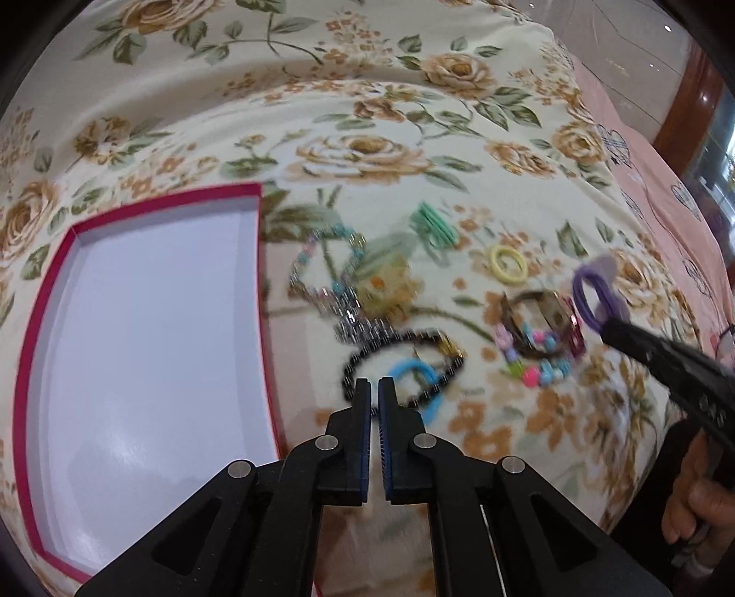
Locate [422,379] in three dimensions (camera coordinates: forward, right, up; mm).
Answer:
(158, 29, -37)

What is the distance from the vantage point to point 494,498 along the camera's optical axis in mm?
60

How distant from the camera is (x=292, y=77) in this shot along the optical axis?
0.333 m

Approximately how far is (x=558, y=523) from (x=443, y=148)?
0.390 m

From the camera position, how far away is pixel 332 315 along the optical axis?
17.8cm

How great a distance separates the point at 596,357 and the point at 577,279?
82 mm

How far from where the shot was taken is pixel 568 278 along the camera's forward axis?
0.225m

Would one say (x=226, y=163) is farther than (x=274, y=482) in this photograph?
Yes

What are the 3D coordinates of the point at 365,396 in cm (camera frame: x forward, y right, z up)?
(10.5, -0.2, -3.1)

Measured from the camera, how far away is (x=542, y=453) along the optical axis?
12.7 cm

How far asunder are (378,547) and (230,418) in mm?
104

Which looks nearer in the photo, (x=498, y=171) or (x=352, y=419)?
(x=352, y=419)

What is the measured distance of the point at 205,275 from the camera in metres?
0.175

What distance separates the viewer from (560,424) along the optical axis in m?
0.138

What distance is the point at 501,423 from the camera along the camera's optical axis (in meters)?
0.143

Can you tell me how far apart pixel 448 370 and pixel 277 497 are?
128mm

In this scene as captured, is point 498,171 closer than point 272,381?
No
